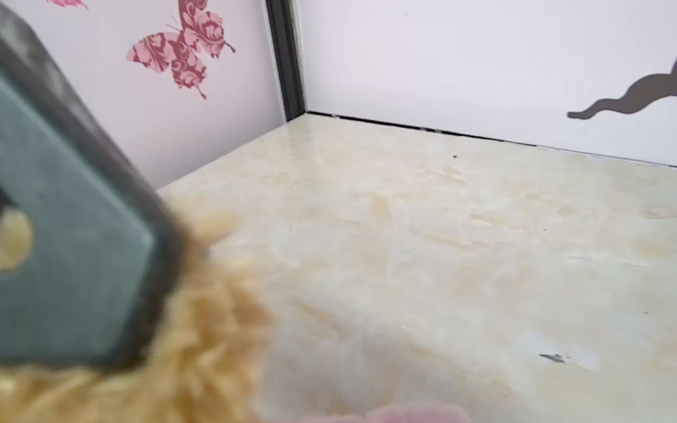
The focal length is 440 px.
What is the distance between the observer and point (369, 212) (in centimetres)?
50.0

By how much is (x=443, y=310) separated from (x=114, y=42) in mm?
558

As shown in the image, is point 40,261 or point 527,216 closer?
point 40,261

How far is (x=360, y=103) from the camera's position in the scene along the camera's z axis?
77.5 centimetres

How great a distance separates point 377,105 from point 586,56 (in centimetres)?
29.2

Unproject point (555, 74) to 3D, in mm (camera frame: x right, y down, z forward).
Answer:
(250, -148, 580)

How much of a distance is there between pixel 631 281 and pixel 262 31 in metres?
0.654

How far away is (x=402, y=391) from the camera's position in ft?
0.974

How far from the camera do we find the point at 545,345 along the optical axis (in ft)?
1.051

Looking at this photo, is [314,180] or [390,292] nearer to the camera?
[390,292]

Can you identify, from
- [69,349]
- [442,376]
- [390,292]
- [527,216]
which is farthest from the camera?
[527,216]

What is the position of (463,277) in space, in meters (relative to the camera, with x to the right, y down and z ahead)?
(0.101, 0.054, 0.389)

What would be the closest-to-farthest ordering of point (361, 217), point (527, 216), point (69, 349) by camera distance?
point (69, 349)
point (527, 216)
point (361, 217)

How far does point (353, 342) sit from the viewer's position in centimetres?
33.8

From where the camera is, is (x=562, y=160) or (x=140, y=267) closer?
(x=140, y=267)

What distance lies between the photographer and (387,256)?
16.84 inches

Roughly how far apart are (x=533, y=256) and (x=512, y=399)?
14.7cm

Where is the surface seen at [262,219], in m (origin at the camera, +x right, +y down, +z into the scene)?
(-0.092, 0.009, 0.515)

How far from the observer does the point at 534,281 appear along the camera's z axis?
1.235 feet

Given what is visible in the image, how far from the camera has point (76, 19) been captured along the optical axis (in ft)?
1.847

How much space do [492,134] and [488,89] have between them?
0.056 meters

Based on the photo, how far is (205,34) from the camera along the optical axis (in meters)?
0.710

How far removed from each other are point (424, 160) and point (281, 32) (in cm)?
37.9
